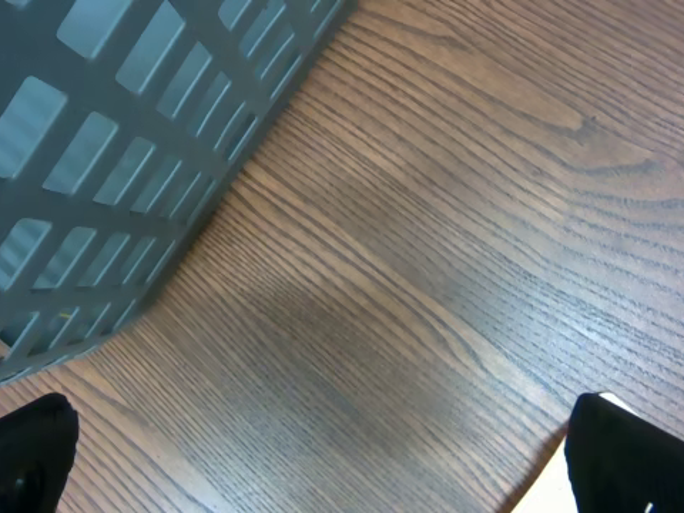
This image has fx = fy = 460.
Input: Give the depth of point <36, 345> relative to the camera.
Output: Roughly 17.1cm.
Input: In terms of distance to the camera, which is greater: point <375, 97> or point <150, 210>?
Output: Point <375, 97>.
Input: How far does point <375, 97> sit from point <516, 161>?
Output: Roughly 8.5cm.
Input: Estimate the camera's range to point <451, 140>.
Output: Roughly 25.8cm.
Input: Estimate how far from the lens point <321, 394> is.
Output: Roughly 25.4cm.
Input: Estimate the distance from the camera to point <516, 161>.
Output: Roughly 25.2cm.
Input: Can you measure point <600, 322> to point <321, 394>?
Output: Roughly 14.8cm.
